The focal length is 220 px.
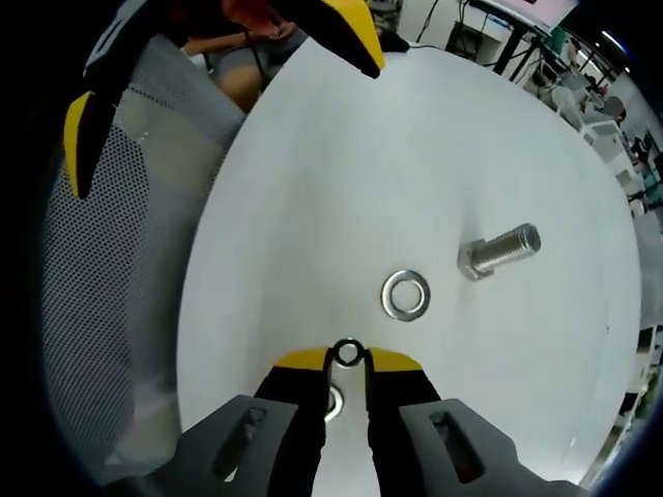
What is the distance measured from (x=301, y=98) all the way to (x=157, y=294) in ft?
0.783

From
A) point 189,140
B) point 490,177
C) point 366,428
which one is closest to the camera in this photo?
point 366,428

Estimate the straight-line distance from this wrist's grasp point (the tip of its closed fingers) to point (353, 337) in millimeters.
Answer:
15

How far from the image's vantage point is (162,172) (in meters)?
0.130

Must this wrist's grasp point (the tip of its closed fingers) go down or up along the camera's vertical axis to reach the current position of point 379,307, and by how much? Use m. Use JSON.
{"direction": "up", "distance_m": 0.026}

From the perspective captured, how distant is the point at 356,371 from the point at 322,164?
158 mm

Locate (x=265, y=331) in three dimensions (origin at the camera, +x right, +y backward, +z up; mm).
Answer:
(-50, -138, -54)

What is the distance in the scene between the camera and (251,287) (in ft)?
0.477

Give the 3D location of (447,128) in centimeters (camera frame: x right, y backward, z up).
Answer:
(11.2, -18.3, 13.0)

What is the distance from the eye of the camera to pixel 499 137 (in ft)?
0.613

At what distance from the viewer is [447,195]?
6.44 inches

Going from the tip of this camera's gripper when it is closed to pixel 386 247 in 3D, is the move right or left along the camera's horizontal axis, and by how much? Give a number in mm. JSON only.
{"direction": "right", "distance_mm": 30}

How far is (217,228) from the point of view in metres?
0.156

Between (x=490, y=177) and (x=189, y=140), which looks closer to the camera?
(x=189, y=140)

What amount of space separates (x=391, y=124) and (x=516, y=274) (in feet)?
0.595

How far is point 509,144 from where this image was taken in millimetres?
185

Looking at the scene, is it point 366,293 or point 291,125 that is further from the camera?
point 291,125

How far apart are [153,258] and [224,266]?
0.072 m

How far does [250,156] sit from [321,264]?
11.8cm

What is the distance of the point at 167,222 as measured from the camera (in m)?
0.145

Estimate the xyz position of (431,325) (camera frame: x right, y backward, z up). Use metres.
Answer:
(0.065, -0.140, -0.051)

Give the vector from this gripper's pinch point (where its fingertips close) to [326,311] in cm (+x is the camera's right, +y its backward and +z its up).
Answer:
(-1.2, -1.7, 2.3)

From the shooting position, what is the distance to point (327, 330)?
0.139 metres

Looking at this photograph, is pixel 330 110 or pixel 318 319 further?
pixel 330 110

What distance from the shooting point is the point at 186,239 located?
16.2 centimetres

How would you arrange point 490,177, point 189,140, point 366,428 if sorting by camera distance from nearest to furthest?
point 366,428 < point 189,140 < point 490,177

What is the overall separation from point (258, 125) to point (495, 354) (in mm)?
300
